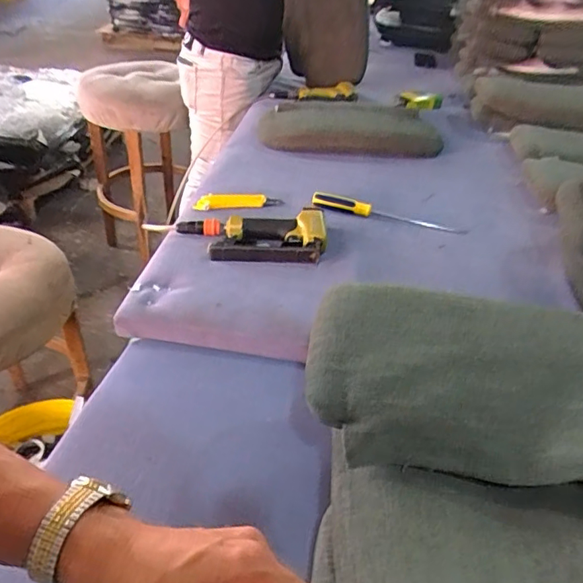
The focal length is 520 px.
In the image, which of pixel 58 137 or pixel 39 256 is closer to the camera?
pixel 39 256

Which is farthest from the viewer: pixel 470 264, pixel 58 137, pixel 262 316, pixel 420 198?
pixel 58 137

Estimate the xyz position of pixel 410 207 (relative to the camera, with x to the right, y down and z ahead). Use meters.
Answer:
(0.265, -0.188, 1.157)

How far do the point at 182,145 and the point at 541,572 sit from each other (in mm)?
2081

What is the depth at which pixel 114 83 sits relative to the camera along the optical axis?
1772 millimetres

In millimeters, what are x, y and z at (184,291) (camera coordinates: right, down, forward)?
(-163, 1, 790)

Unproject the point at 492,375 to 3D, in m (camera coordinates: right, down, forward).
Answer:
(0.189, 0.079, 0.485)

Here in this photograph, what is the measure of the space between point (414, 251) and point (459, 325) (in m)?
0.382

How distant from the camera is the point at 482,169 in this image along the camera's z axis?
119.1 cm

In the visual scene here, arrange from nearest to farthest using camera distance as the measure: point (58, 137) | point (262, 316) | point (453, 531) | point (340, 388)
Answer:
point (453, 531)
point (340, 388)
point (262, 316)
point (58, 137)

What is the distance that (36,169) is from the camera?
2370 mm

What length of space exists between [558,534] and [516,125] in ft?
3.697

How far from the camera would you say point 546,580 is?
0.386 meters

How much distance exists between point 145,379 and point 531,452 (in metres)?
0.480

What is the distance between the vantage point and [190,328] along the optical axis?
0.739 m

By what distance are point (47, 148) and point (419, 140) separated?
1862 mm

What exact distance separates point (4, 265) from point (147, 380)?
25.02 inches

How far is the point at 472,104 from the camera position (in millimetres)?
1494

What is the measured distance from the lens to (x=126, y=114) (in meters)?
1.718

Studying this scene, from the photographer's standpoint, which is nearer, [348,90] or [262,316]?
[262,316]

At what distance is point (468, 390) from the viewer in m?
0.471

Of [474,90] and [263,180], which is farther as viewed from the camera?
[474,90]

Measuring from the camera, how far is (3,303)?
3.455 ft
